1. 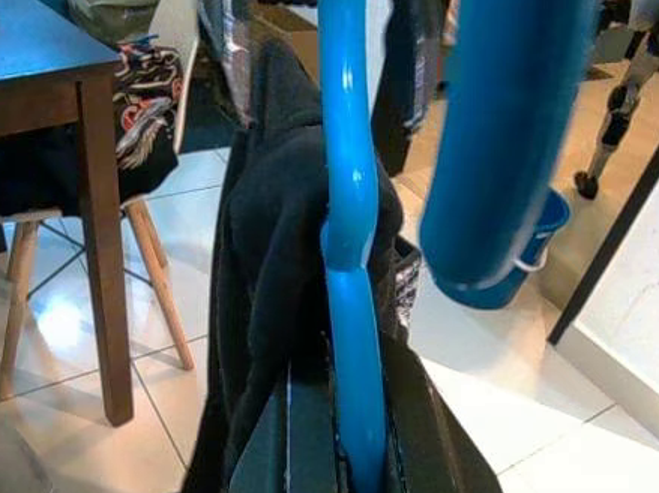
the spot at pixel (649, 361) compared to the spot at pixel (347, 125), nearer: The spot at pixel (347, 125).
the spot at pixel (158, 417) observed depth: 111.0 centimetres.
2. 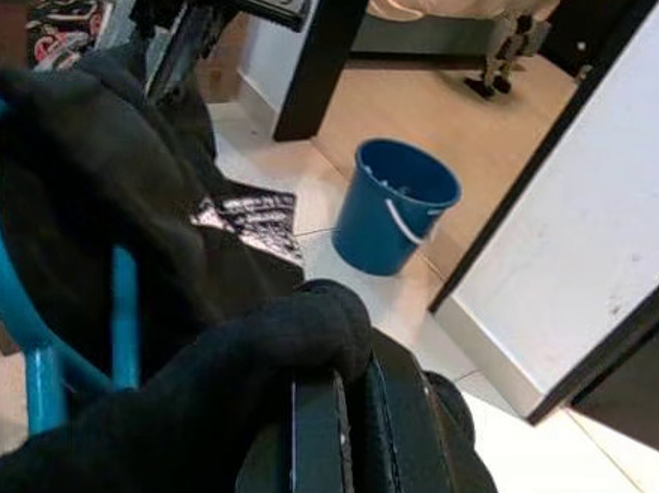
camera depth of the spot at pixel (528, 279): 123.7 centimetres.
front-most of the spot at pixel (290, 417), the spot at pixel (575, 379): The spot at pixel (290, 417).
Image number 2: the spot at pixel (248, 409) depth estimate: 7.9 centimetres.
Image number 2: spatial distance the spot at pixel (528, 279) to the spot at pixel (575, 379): 21.0 centimetres.
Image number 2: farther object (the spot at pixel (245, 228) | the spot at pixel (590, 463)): The spot at pixel (590, 463).
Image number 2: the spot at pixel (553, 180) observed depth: 119.5 centimetres.
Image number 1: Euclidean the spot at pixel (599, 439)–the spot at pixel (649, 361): 17.6 centimetres.
